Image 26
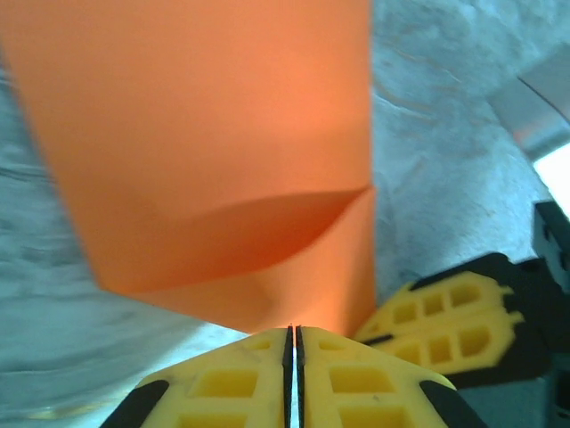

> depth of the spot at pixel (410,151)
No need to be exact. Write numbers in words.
one hundred forty-four millimetres
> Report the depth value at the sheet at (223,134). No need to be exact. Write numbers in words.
ninety-two millimetres
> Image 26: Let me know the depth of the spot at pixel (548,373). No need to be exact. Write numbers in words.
ninety millimetres
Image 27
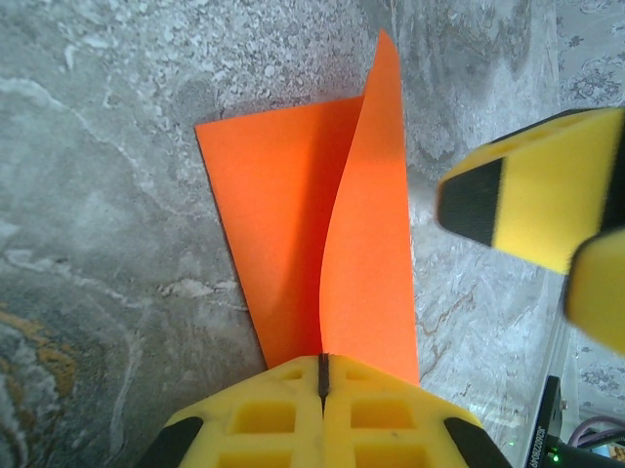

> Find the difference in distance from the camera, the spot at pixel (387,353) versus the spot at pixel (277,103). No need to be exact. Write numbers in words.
thirty-three millimetres
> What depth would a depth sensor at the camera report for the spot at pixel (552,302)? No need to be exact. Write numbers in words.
four hundred twenty-seven millimetres
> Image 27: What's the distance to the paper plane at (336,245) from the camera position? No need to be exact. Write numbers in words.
one hundred five millimetres
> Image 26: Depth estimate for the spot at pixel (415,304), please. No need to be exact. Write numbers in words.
one hundred thirty-seven millimetres
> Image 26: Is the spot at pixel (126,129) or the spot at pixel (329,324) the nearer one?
the spot at pixel (126,129)
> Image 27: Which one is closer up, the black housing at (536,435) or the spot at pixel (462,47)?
the spot at pixel (462,47)
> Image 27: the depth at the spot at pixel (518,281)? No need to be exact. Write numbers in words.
two hundred ninety-three millimetres
